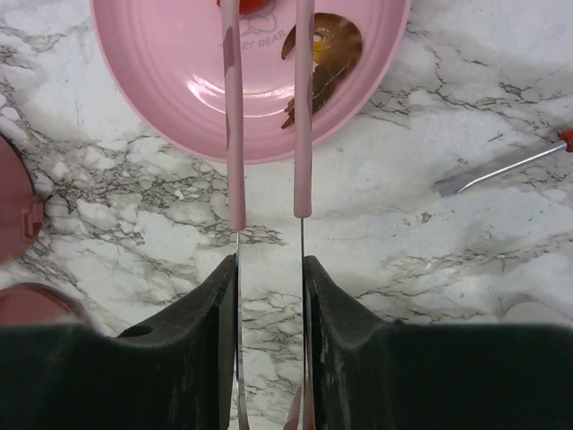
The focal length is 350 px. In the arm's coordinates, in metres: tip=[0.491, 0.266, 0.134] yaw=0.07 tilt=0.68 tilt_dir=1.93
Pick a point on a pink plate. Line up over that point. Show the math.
Pink plate: at (159, 45)
Where the gripper would land: (317, 210)
Error right in the image ≈ -0.110 m
Error up in the image ≈ 0.118 m
Image right, in the arm's axes = (cos(yaw), sin(yaw)) = (cos(0.07), sin(0.07)) = (0.998, 0.070)
Image up, in the arm's axes = (-sin(yaw), cos(yaw)) = (-0.070, 0.998)
Move = error right × image right + error up × image up = -0.110 × (0.998, 0.070) + 0.118 × (-0.070, 0.998) = (-0.118, 0.110) m
Goal = tip + move = (0.491, 0.266) + (-0.118, 0.110) = (0.373, 0.376) m
Length of the move = √((-0.118)² + 0.110²) = 0.161 m
Lined up before moving (within 0.02 m)? 0.161 ≥ 0.02, so no
